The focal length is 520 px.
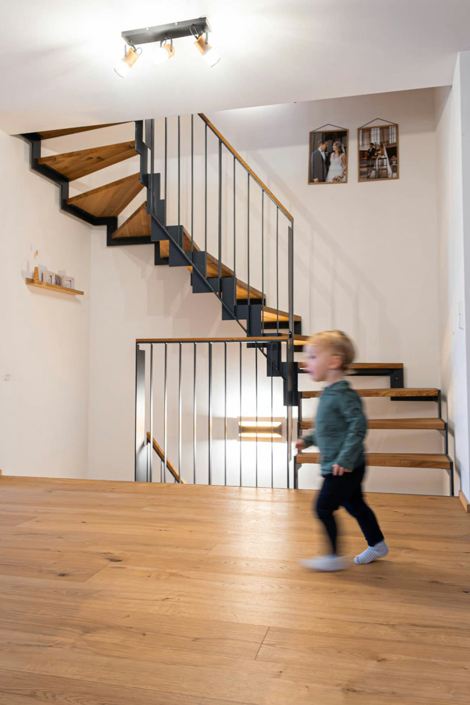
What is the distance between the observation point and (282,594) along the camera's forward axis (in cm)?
169

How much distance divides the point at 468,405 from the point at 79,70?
2.83m

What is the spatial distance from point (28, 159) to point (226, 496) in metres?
3.11

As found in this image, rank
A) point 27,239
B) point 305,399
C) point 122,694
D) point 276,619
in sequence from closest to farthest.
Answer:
1. point 122,694
2. point 276,619
3. point 27,239
4. point 305,399

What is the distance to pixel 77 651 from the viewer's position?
1356 millimetres

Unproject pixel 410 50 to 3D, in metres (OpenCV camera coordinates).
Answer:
(0.94, -1.62, 2.77)

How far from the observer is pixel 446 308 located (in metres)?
3.80

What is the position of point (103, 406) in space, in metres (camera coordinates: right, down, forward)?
(-1.36, 0.56, 5.45)

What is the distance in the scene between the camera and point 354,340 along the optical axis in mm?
4893

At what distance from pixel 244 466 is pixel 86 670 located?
13.1 feet

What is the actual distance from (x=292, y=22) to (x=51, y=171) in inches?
104

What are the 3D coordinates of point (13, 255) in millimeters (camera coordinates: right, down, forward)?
(-1715, -754, 4034)

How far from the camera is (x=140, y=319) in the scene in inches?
213

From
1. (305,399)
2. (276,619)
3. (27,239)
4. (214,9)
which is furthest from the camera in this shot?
(305,399)

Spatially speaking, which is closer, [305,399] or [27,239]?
[27,239]

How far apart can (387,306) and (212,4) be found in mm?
3127

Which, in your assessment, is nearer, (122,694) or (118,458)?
(122,694)

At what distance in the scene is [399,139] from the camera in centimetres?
484

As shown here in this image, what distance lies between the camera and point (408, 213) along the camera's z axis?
482 cm

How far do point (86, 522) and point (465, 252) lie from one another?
2332 mm

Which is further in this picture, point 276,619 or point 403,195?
point 403,195

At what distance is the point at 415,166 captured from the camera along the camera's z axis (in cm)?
480

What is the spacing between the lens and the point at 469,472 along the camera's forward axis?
2699 mm
